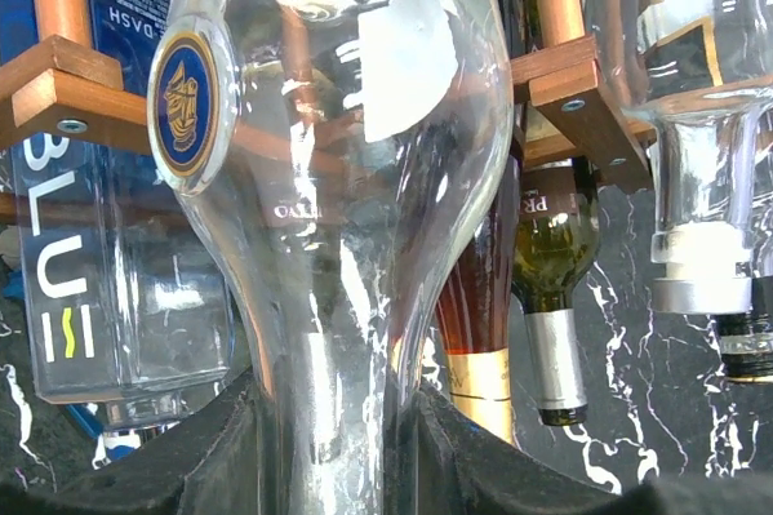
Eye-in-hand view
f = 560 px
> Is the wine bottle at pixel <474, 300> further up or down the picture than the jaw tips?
up
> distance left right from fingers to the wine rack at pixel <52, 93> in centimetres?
left: 6.9 cm
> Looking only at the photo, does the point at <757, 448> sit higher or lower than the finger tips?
lower
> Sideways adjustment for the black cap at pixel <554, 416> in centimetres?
right: 12.6 cm
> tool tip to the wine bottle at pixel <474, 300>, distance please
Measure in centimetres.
approx. 12.4 cm
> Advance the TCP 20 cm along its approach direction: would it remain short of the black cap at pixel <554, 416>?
nope
